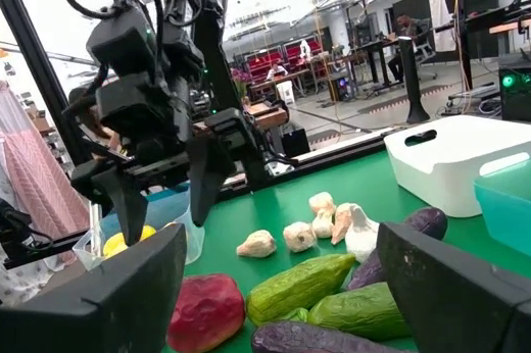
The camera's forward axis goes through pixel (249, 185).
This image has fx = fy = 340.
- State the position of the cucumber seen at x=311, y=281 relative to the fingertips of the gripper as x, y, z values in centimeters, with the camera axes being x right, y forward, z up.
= (5.0, 23.3, -8.1)
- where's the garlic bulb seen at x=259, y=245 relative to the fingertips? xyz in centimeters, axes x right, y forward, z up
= (0.1, 39.0, -7.3)
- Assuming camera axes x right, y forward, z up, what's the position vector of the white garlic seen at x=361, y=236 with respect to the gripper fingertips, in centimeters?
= (12.0, 29.4, -4.5)
